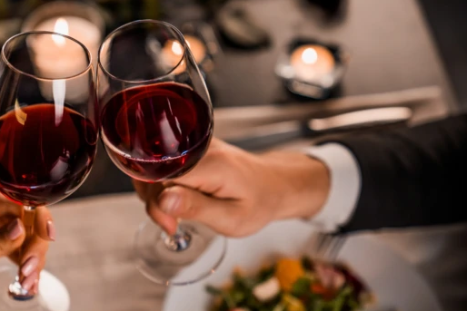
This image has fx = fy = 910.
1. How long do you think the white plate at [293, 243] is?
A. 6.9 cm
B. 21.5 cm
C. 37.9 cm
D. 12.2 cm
B. 21.5 cm
